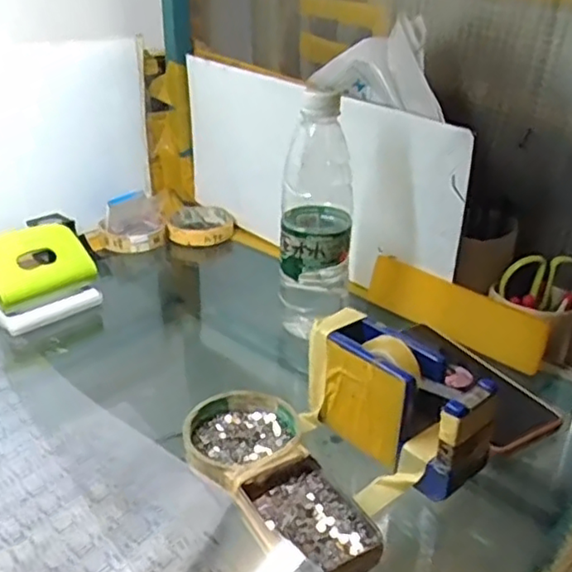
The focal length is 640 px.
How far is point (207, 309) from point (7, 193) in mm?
332

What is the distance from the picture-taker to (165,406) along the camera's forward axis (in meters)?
1.039

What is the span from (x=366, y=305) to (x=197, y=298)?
1.286 ft

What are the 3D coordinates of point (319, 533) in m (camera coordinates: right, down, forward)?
(0.021, 0.155, 0.399)

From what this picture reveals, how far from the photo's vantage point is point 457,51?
2.310 ft

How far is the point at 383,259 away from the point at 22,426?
15.05 inches

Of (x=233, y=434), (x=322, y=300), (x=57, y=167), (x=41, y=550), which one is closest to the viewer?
(x=41, y=550)

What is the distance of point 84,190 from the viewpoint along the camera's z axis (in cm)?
81.3

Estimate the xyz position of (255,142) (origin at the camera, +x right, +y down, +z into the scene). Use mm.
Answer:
(-37, -174, 773)

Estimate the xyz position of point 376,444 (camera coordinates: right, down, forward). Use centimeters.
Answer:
(6.4, 11.3, 45.5)

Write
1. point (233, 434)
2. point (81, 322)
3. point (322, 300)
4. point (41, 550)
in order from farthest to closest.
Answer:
point (81, 322) > point (322, 300) > point (233, 434) > point (41, 550)

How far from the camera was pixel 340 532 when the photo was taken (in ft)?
1.306

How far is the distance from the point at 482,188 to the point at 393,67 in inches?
6.34

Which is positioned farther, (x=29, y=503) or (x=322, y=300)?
(x=322, y=300)

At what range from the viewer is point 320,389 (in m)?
0.485

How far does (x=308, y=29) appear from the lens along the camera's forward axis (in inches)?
34.69

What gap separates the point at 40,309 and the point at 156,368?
41.2 cm

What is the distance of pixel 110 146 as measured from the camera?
2.667 ft

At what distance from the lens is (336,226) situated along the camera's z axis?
1.977 feet

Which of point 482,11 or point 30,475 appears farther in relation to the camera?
point 482,11

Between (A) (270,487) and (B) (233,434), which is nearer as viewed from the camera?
(A) (270,487)

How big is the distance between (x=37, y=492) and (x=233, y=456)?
13.1cm

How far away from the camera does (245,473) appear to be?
1.393ft
